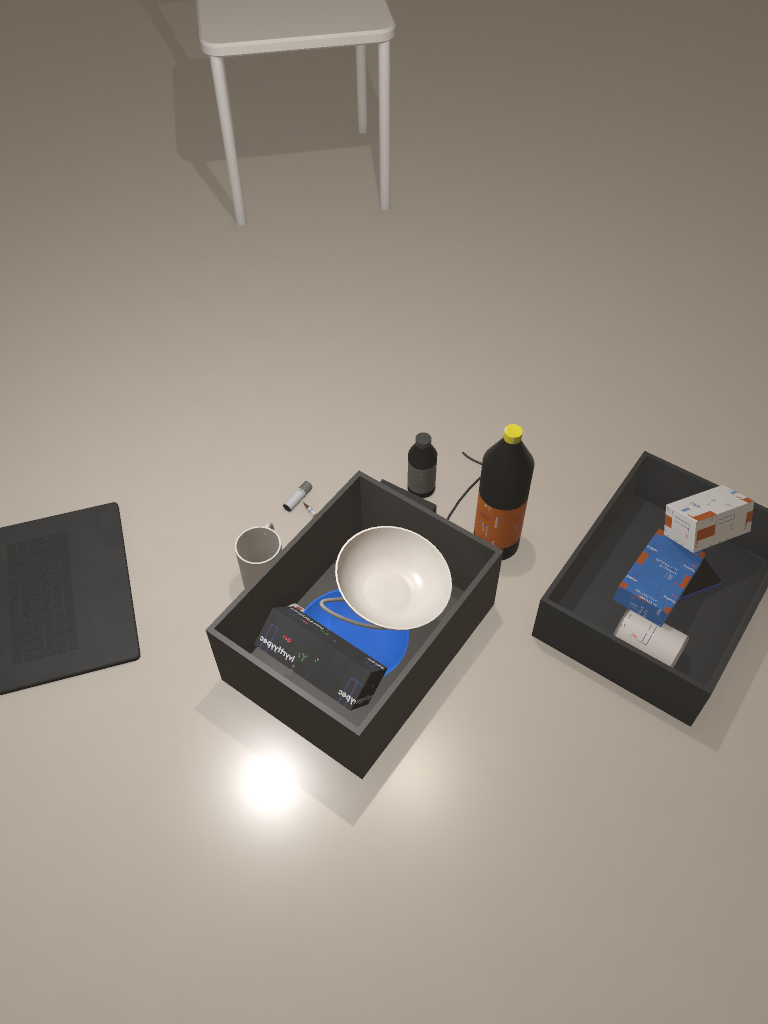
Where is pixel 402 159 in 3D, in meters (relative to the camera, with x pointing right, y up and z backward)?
(0.052, 0.986, -2.505)

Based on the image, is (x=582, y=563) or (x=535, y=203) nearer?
(x=582, y=563)

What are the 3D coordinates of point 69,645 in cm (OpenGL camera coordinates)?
(-54.8, -23.3, -156.2)

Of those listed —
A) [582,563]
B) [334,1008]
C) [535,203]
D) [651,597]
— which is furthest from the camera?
[535,203]

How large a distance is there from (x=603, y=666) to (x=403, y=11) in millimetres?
2521

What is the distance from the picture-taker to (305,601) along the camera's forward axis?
1.625 meters

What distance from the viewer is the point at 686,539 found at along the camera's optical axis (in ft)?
5.063

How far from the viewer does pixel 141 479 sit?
180.6 cm

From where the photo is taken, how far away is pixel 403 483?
1795mm

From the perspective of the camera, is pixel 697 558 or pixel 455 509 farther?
pixel 455 509

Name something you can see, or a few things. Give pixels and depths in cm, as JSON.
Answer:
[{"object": "bottle", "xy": [504, 491], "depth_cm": 151.6}, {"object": "bowl", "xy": [393, 578], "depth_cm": 150.8}]

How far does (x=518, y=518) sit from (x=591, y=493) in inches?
10.19

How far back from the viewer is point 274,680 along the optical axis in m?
1.358

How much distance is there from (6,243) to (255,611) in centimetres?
137.9

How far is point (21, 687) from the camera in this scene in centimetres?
151.7

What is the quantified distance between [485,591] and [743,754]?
0.488 meters

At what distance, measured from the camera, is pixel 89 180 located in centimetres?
245.2

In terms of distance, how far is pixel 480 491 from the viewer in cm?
157.0
